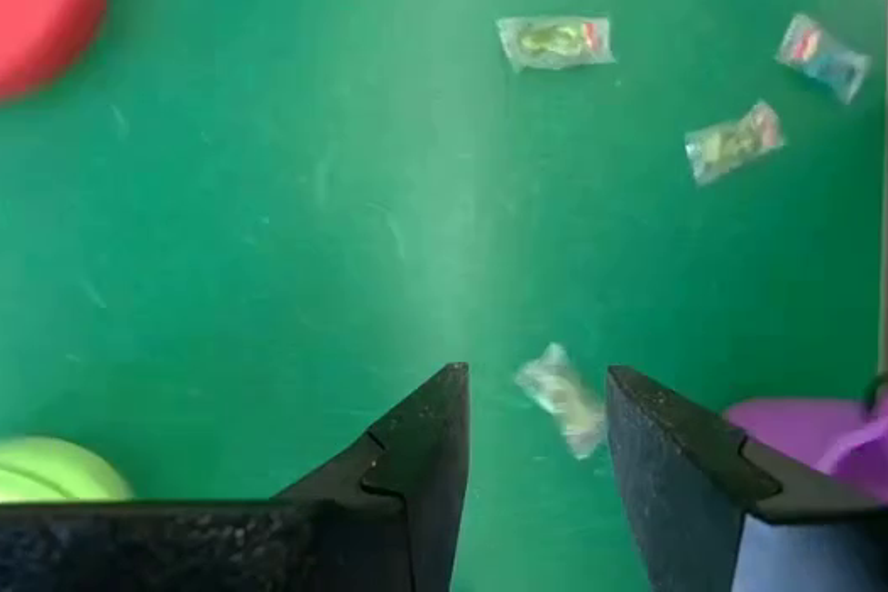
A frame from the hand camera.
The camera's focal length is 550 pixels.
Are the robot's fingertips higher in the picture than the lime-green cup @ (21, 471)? Yes.
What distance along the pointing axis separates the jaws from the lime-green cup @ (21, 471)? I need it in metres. It's 0.087 metres.
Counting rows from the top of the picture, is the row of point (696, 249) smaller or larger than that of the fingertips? The row number is smaller for point (696, 249).
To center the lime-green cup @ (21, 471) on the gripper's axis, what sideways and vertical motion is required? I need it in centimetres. Shift 20.3 centimetres to the left and 9.0 centimetres down.
